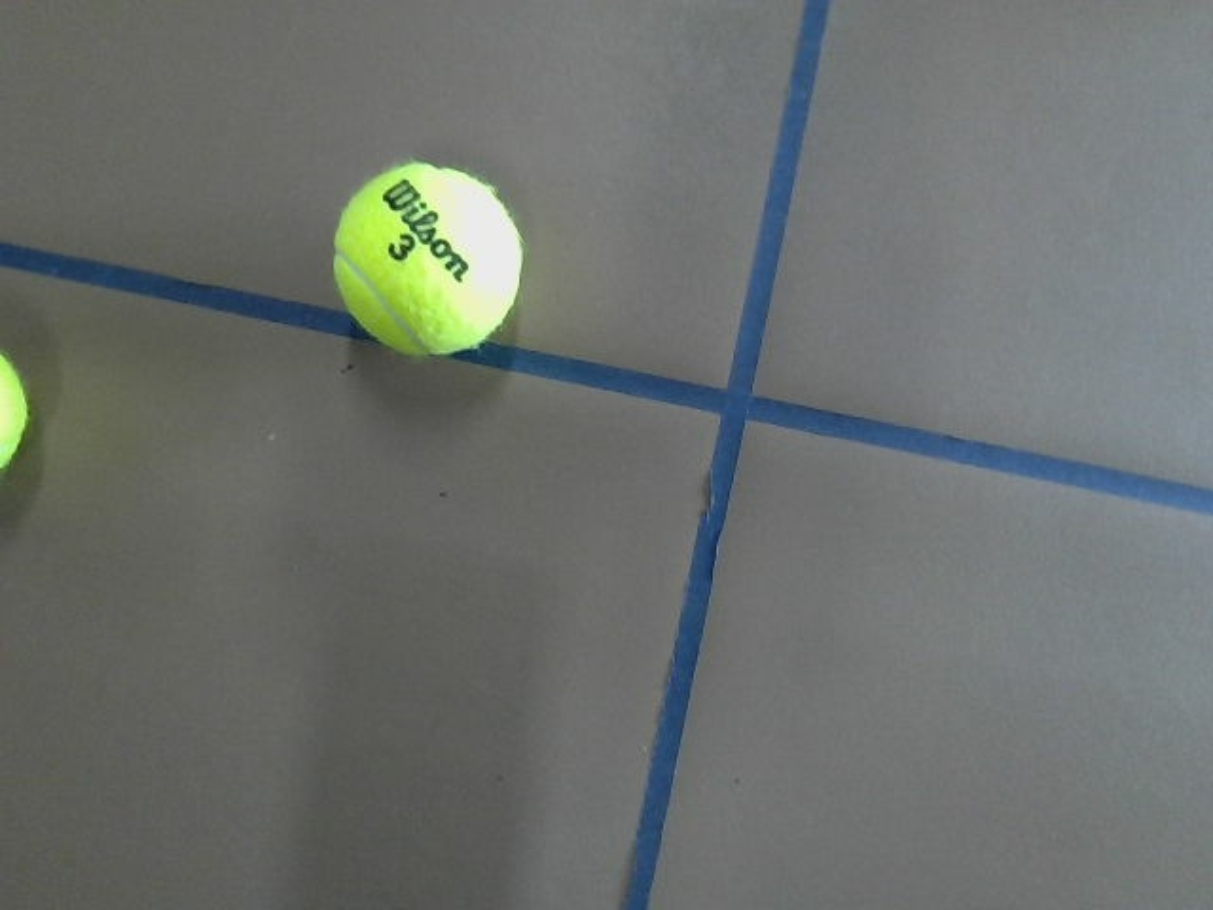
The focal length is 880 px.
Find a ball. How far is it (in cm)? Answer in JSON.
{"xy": [427, 245], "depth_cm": 29.8}
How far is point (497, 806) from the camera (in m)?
0.351
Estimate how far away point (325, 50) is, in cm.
37.0
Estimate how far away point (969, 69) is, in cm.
36.4
